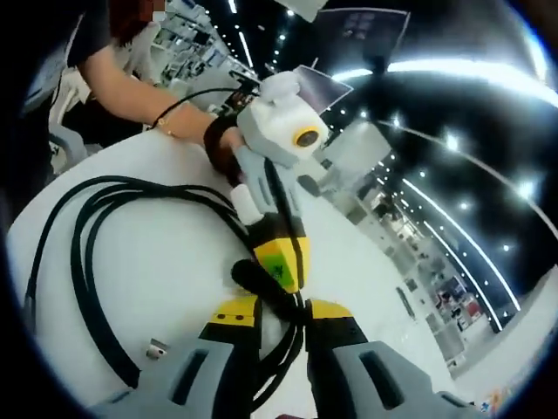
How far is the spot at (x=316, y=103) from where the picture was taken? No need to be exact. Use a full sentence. The z-distance from the camera to the spot at (x=316, y=103) is 675 millimetres.
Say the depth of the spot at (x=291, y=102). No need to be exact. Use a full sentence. From where the picture was taken, the spot at (x=291, y=102) is about 144 millimetres away.
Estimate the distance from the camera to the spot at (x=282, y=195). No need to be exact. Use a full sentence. The spot at (x=282, y=195) lies at roughly 186 millimetres from the camera.
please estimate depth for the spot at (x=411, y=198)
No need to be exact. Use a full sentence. The distance between the lens and the spot at (x=411, y=198) is 4252 millimetres.
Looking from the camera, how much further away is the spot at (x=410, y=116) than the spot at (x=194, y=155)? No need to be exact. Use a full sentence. In this image, the spot at (x=410, y=116) is behind the spot at (x=194, y=155) by roughly 2581 millimetres.
